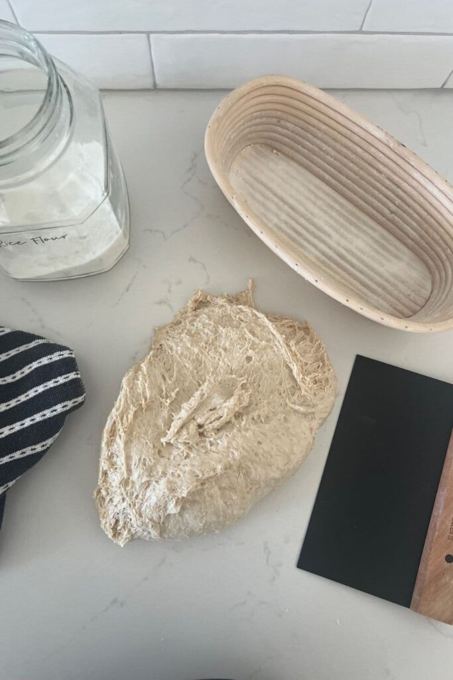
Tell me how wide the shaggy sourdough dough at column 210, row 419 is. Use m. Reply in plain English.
roughly 0.129 m
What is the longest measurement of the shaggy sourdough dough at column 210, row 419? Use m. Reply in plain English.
I'd say 0.200 m.
